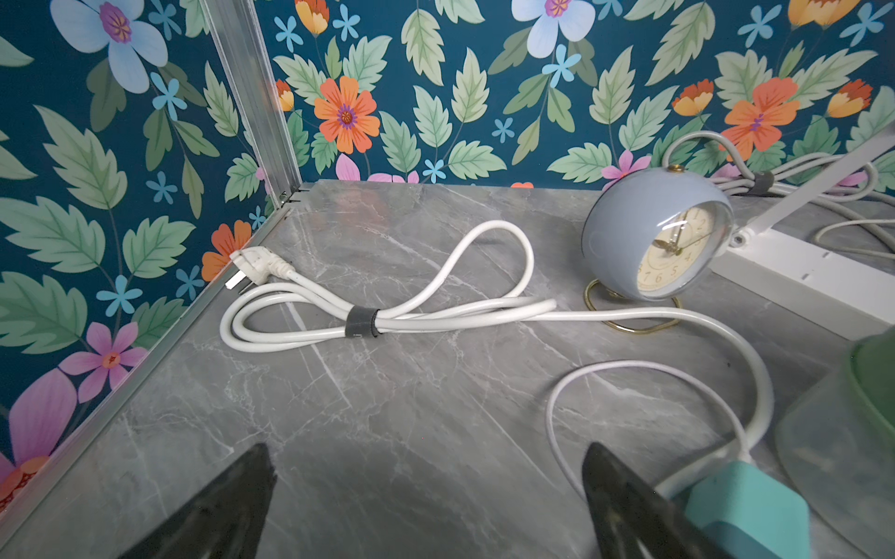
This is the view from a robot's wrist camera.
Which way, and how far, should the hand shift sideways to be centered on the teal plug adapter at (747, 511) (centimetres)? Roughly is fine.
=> right: 12
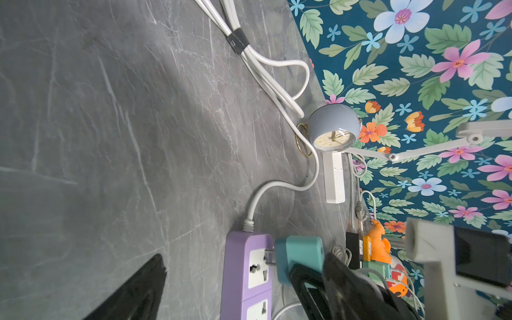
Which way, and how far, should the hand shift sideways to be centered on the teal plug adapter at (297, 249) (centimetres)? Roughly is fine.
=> right: 5
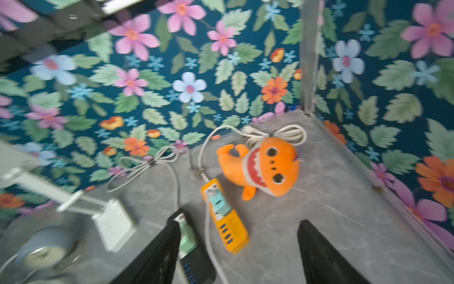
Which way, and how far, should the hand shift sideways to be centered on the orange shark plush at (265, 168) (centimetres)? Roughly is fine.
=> right: 6
